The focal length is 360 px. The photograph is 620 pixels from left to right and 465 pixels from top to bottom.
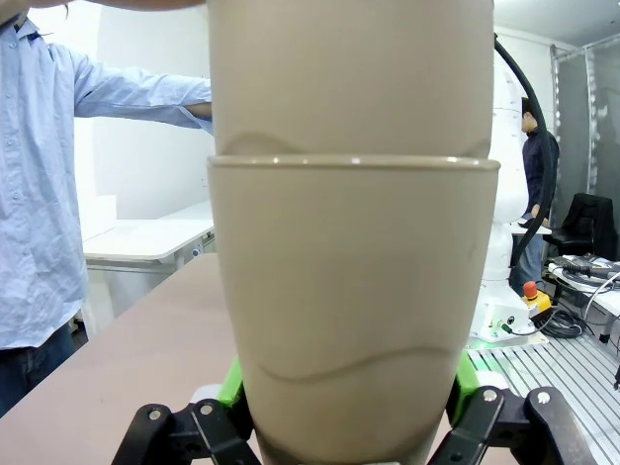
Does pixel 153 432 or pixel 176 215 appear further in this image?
pixel 176 215

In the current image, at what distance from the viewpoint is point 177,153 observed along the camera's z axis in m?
2.707

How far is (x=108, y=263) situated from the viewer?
1145 mm

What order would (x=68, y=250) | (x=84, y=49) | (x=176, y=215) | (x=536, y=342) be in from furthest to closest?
(x=176, y=215) → (x=84, y=49) → (x=536, y=342) → (x=68, y=250)

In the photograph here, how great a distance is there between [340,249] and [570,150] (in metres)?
4.594

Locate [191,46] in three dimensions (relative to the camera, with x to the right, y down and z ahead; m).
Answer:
(-1.049, -1.652, 2.769)

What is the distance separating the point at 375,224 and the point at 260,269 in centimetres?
2.5

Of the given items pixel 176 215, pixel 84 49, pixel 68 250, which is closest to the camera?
pixel 68 250

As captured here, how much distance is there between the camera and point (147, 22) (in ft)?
6.546

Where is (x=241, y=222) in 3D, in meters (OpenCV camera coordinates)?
(-0.014, -0.002, 0.072)

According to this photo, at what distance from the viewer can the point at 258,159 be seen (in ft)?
0.218

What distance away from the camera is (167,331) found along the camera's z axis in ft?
1.821

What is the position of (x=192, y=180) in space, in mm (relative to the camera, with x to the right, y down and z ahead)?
(-1032, -458, 3022)

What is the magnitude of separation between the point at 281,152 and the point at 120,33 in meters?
2.326

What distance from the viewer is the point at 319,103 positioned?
0.061 m

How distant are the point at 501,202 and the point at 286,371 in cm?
72.4

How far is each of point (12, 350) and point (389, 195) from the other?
682 mm

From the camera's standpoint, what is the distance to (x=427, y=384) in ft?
0.269

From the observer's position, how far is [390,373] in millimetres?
77

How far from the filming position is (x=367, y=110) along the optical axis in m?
0.061

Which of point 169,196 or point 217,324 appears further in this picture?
point 169,196

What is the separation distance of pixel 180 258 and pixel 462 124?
1208mm

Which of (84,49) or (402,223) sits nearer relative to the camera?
(402,223)
